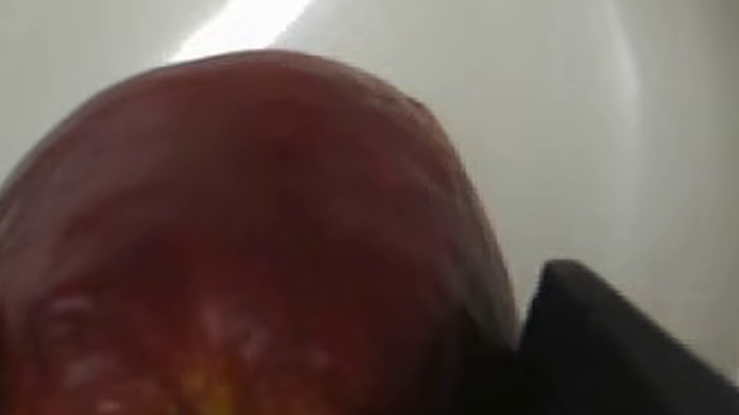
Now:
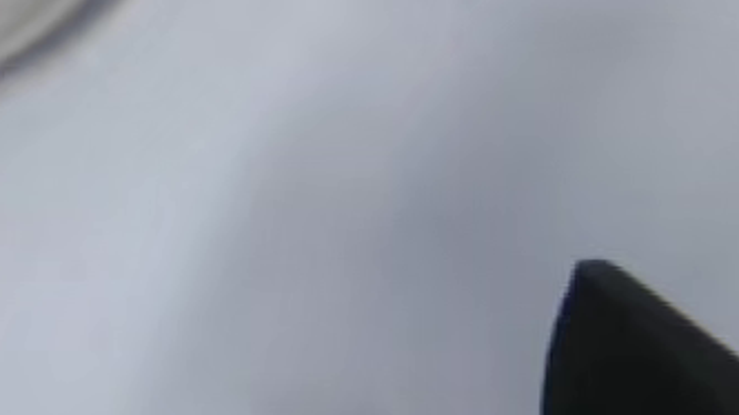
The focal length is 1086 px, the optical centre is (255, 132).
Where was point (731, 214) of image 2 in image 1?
out of view
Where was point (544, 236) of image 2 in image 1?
out of view
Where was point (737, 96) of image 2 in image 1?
out of view
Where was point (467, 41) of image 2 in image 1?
out of view
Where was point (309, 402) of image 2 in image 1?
out of view
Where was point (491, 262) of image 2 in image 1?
out of view
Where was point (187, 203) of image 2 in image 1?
out of view
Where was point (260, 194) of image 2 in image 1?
out of view
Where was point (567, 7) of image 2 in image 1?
out of view
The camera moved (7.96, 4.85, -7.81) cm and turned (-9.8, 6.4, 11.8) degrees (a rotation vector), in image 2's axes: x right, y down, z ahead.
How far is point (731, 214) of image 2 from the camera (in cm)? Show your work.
In image 1: out of view, so can't triangulate
Depth by eye ≈ 31.1 cm
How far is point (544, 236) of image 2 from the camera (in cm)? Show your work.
In image 1: out of view, so can't triangulate
Depth by eye ≈ 31.3 cm
